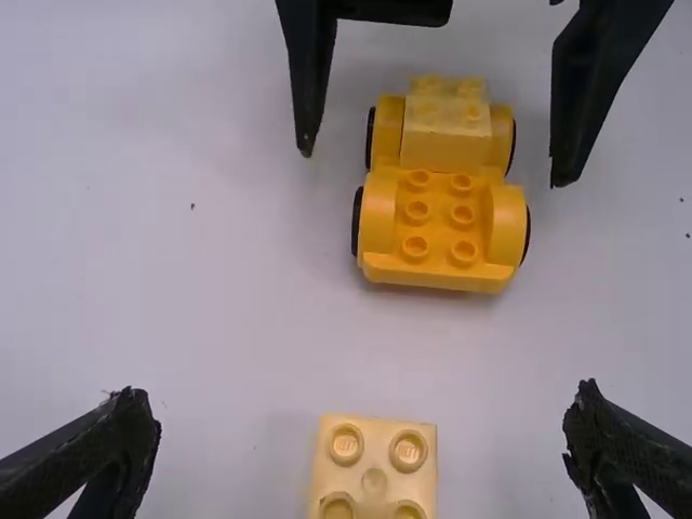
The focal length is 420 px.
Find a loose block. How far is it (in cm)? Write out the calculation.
Location: (375, 470)
Edge pixels: (311, 466), (437, 466)
Size in pixels = 437 - 311 = 126 px
Actual size ≈ 3.2 cm
Distance from the camera = focal length × actual size / size in pixels = 420 × 3.2 / 126 = 10.7 cm
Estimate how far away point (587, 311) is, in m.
0.156
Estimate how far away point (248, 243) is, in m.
0.173
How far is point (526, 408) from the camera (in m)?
0.136
